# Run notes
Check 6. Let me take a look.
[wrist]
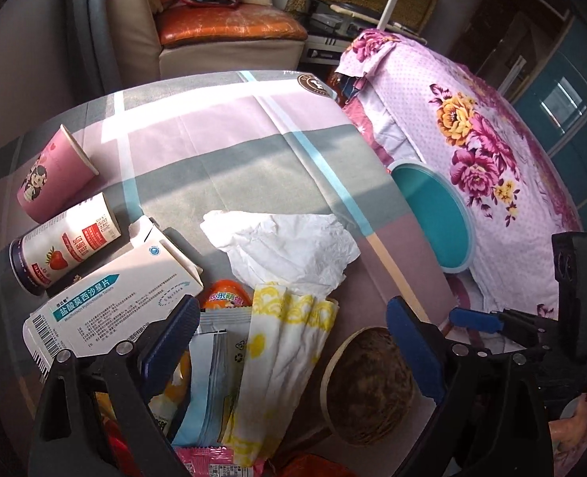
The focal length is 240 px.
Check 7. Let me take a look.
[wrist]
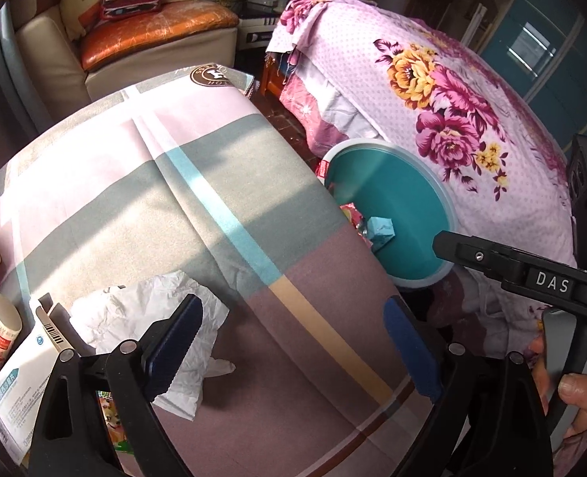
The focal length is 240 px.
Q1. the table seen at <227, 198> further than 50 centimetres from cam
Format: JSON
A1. {"estimate": false}

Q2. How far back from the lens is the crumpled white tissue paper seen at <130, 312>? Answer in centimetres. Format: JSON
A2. {"estimate_cm": 12.0}

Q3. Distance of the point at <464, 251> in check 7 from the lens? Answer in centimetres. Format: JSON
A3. {"estimate_cm": 12.1}

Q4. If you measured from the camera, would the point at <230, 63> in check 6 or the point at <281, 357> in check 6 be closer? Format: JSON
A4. {"estimate": "point at <281, 357> in check 6"}

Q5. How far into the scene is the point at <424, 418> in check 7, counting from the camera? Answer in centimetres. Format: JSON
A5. {"estimate_cm": 14.6}

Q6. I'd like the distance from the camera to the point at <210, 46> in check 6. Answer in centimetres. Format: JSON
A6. {"estimate_cm": 67.6}

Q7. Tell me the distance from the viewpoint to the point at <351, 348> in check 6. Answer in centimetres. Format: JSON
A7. {"estimate_cm": 18.0}

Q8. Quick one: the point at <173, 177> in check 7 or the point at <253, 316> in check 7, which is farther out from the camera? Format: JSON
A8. {"estimate": "point at <173, 177> in check 7"}

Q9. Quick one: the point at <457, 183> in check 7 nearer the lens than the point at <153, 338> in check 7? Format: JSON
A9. {"estimate": false}

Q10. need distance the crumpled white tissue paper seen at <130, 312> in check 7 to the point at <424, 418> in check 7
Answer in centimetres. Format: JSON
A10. {"estimate_cm": 24.4}

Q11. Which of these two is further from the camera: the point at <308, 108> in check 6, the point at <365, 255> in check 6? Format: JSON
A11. {"estimate": "point at <308, 108> in check 6"}

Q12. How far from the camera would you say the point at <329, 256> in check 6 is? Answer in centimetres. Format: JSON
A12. {"estimate_cm": 18.8}

